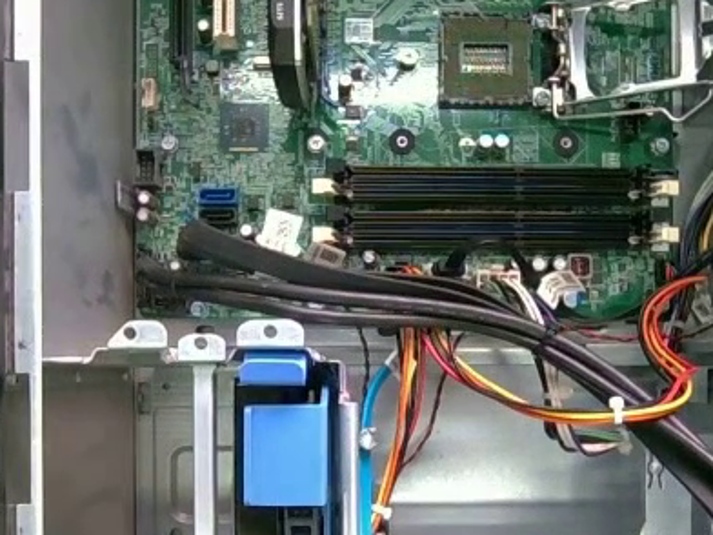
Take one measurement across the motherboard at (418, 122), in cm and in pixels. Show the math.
True size ≈ 24.3 cm
Endpoints: (136, 118), (673, 126)
Size in pixels = √((673 − 136)² + (126 − 118)²) = 537 px
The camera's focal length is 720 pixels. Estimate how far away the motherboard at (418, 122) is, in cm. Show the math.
Depth = focal length × true size ÷ size in pixels = 720 × 24.3 ÷ 537 = 32.6 cm
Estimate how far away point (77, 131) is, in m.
0.252
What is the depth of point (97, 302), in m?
0.276
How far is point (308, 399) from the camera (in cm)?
19.2
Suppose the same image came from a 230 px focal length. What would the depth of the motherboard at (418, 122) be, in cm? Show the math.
Depth = focal length × true size ÷ size in pixels = 230 × 24.3 ÷ 537 = 10.4 cm
